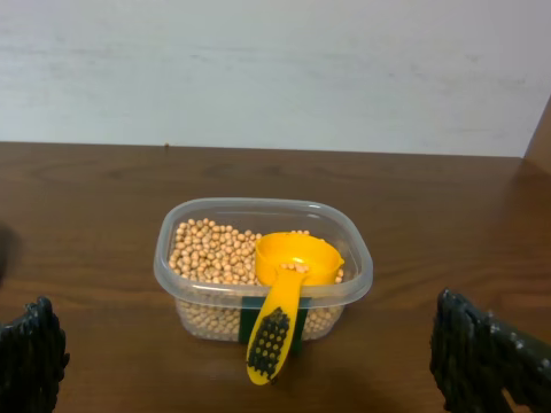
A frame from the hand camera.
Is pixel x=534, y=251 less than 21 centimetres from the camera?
No
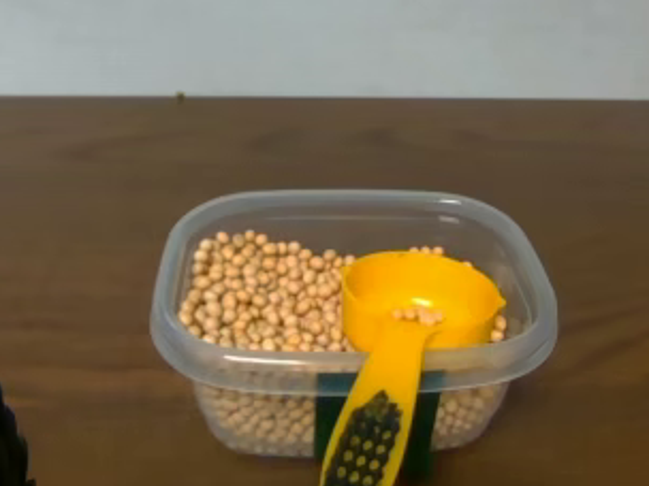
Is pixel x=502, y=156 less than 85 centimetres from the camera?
Yes
